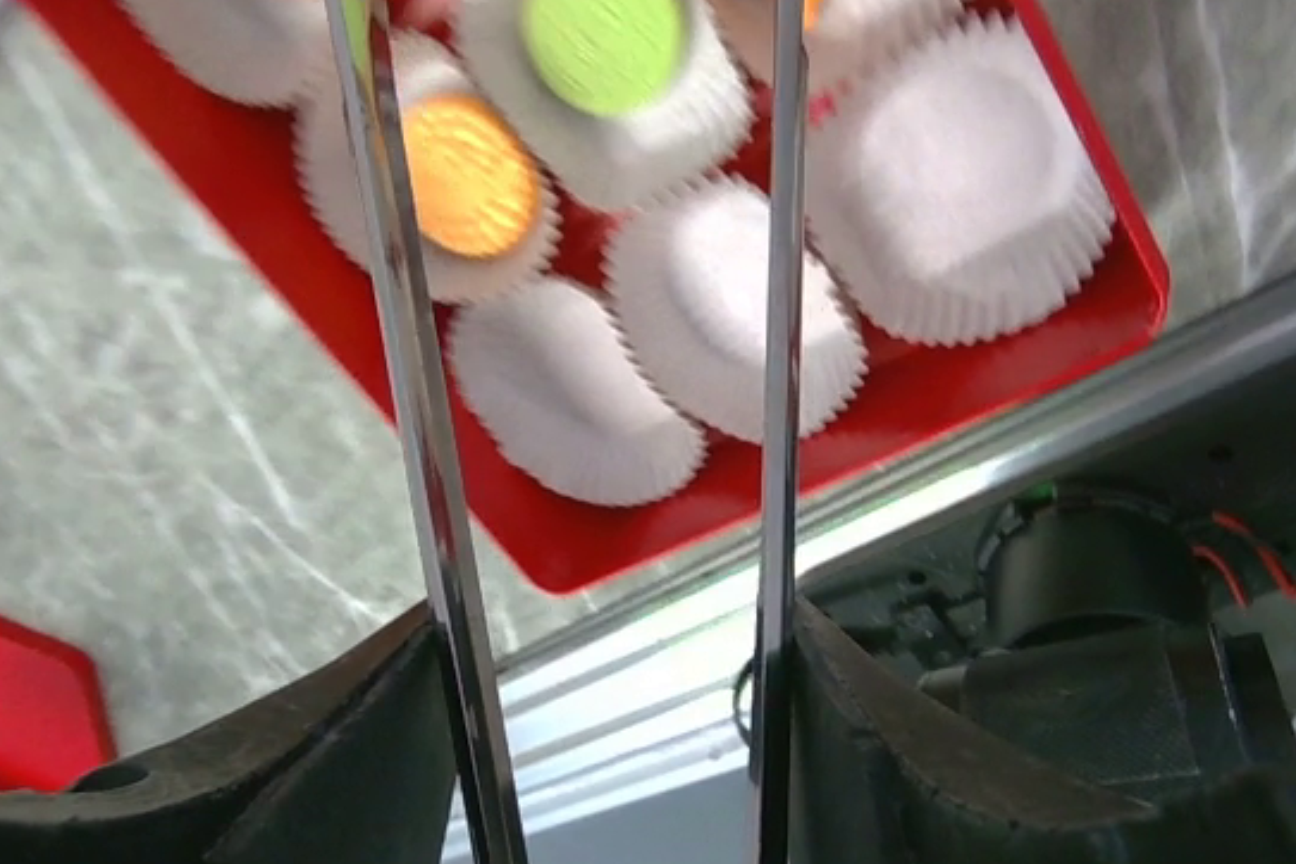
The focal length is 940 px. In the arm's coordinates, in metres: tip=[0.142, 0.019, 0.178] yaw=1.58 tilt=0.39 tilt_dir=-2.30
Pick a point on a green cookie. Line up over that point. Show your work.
Green cookie: pixel (602, 10)
Where the gripper would land: (804, 244)
Gap right in the picture ≈ -0.056 m
Gap up in the picture ≈ 0.064 m
Picture right, in the arm's axes = (cos(yaw), sin(yaw)) = (cos(1.58), sin(1.58)) = (-0.009, 1.000)
Picture up, in the arm's axes = (-sin(yaw), cos(yaw)) = (-1.000, -0.009)
Move = gap right * picture right + gap up * picture up = -0.056 * (-0.009, 1.000) + 0.064 * (-1.000, -0.009) = (-0.063, -0.057) m
New position = tip + move = (0.142, 0.019) + (-0.063, -0.057) = (0.079, -0.038) m
Length of the move = sqrt((-0.063)^2 + (-0.057)^2) = 0.085 m
Lined up before the move (within 0.02 m)? 0.085 >= 0.02, so no
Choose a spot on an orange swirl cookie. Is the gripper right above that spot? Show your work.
Orange swirl cookie: pixel (471, 165)
Where the gripper would land: (804, 244)
Gap right in the picture ≈ -0.099 m
Gap up in the picture ≈ 0.021 m
Picture right, in the arm's axes = (cos(yaw), sin(yaw)) = (cos(1.58), sin(1.58)) = (-0.009, 1.000)
Picture up, in the arm's axes = (-sin(yaw), cos(yaw)) = (-1.000, -0.009)
Move = gap right * picture right + gap up * picture up = -0.099 * (-0.009, 1.000) + 0.021 * (-1.000, -0.009) = (-0.020, -0.099) m
New position = tip + move = (0.142, 0.019) + (-0.020, -0.099) = (0.122, -0.080) m
Length of the move = sqrt((-0.020)^2 + (-0.099)^2) = 0.101 m
Lined up (within 0.02 m)? 0.101 >= 0.02, so no
